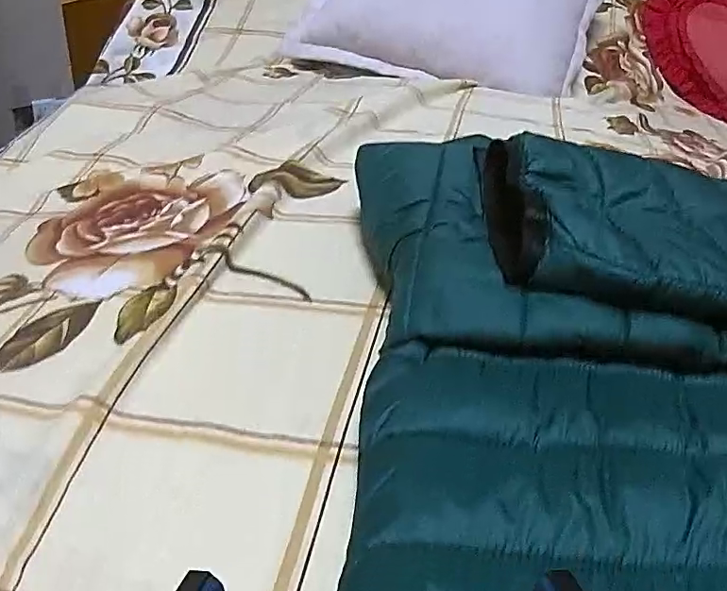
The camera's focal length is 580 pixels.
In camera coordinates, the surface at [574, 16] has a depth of seventy-six centimetres.
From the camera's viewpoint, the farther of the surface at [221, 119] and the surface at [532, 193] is the surface at [221, 119].
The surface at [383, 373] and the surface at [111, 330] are sixteen centimetres apart.
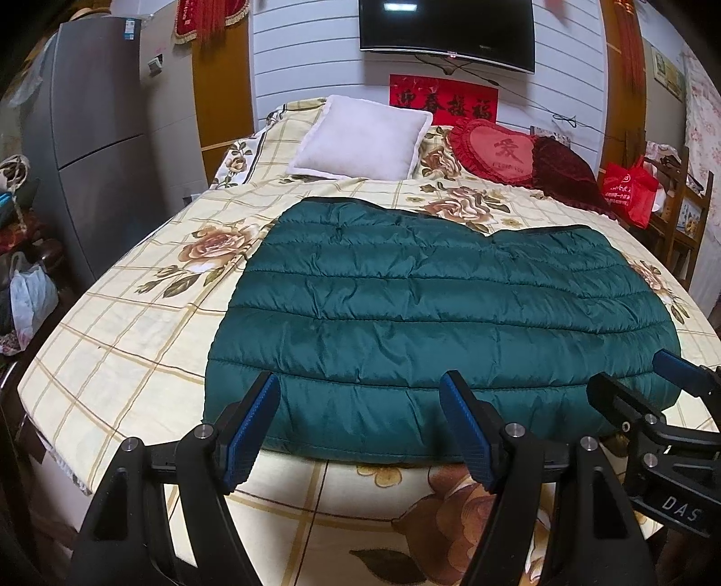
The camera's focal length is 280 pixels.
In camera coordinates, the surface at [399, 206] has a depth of fifty-eight centimetres.
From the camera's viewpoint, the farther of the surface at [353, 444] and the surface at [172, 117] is the surface at [172, 117].
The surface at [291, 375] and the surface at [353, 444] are six centimetres apart.
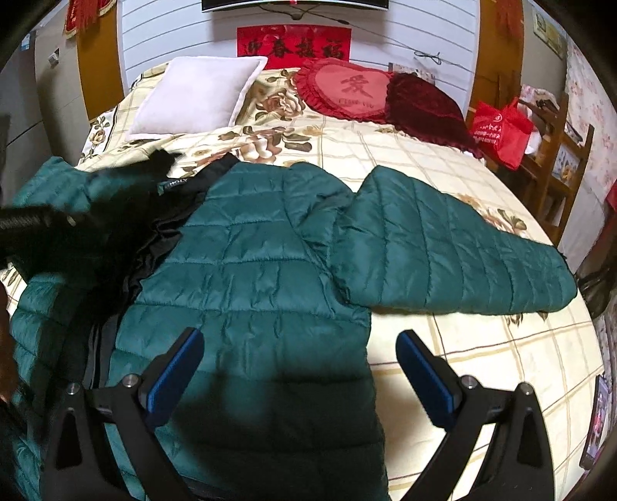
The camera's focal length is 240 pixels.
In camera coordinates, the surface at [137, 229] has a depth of twenty-one centimetres.
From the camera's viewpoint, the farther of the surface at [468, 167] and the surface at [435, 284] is the surface at [468, 167].
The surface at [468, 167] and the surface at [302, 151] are forty-five centimetres apart.
